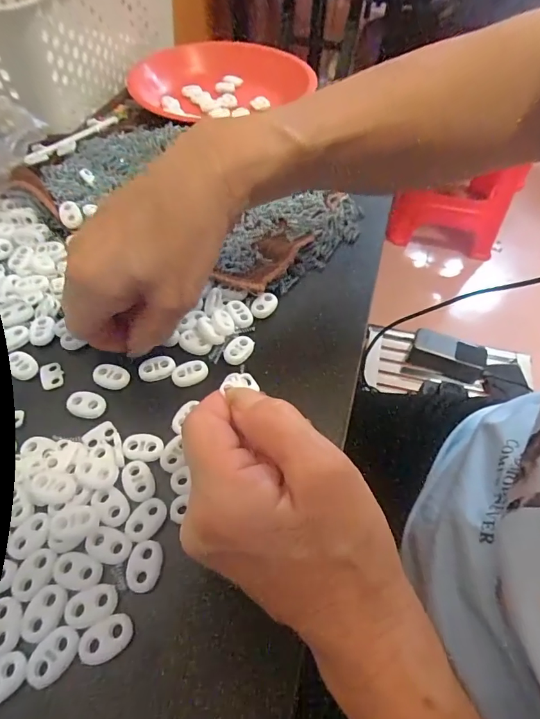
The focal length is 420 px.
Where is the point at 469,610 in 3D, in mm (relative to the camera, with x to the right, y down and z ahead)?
(115, 145, 245)

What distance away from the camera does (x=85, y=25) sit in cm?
69.8

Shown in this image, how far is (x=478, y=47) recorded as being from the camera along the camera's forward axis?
0.763 ft

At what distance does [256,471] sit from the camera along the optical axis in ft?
0.511

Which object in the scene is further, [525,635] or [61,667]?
[525,635]

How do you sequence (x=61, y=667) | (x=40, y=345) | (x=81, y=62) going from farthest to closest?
(x=81, y=62), (x=40, y=345), (x=61, y=667)

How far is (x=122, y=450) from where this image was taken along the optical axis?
0.762ft

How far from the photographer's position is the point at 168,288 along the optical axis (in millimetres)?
222

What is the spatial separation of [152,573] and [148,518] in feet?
0.083

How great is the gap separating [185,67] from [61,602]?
1.826ft

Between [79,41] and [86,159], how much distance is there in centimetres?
51.4

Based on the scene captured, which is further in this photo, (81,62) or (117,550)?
(81,62)

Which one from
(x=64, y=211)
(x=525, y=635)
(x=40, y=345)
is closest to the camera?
(x=525, y=635)

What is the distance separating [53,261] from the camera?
31.2cm

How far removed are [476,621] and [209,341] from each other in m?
0.226

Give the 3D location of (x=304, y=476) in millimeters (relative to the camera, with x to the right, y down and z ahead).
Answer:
(12, 42, 152)

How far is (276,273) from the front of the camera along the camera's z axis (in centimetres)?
30.9

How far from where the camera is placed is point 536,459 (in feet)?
0.800

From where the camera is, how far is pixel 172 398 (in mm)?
263

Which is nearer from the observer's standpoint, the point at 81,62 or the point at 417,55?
the point at 417,55

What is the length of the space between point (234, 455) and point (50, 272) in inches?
9.01

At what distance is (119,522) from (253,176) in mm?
184

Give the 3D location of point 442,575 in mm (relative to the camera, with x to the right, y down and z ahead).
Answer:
(110, 138, 271)
